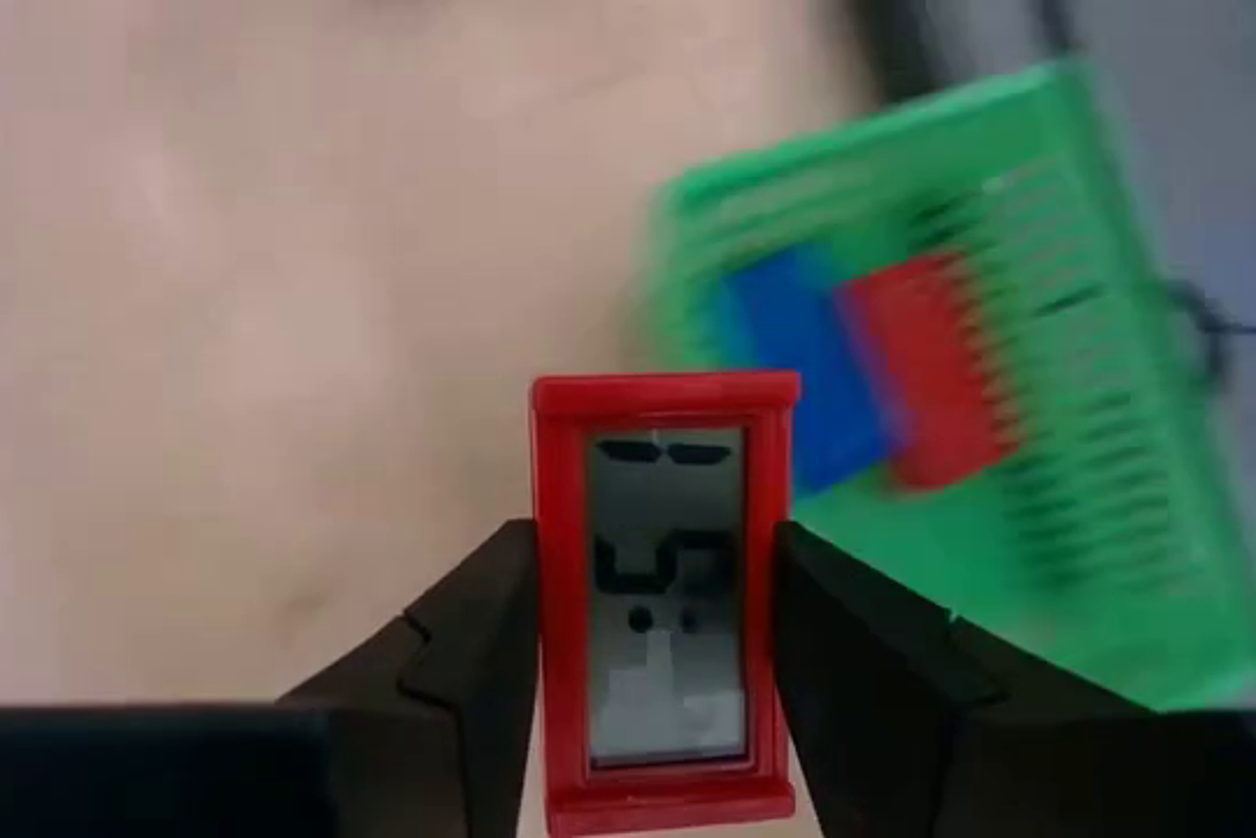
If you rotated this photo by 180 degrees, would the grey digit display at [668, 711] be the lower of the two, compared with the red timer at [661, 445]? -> no
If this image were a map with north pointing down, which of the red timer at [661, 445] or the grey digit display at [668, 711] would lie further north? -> the grey digit display
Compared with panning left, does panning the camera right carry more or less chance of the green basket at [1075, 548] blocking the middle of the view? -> more
